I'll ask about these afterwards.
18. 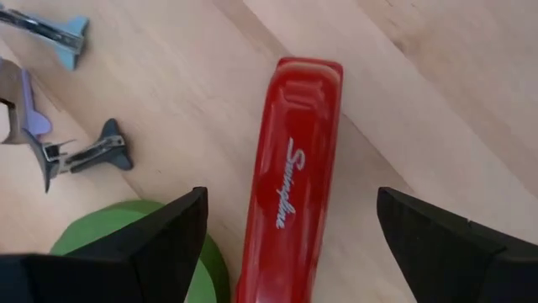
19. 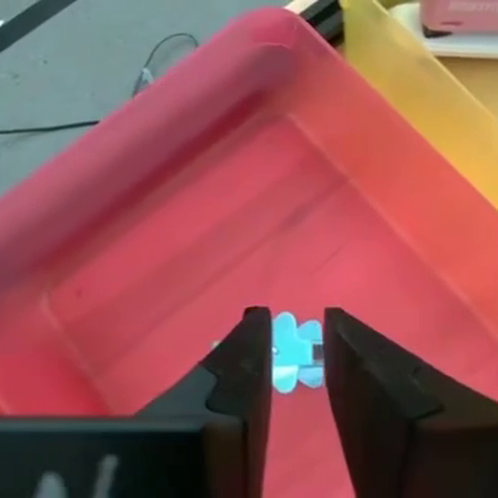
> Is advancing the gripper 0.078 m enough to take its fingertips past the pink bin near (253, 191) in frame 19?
No.
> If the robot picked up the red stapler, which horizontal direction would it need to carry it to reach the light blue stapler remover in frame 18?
Left.
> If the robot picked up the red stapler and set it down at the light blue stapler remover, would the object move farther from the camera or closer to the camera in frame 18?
Farther.
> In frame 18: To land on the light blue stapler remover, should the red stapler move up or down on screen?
Up.
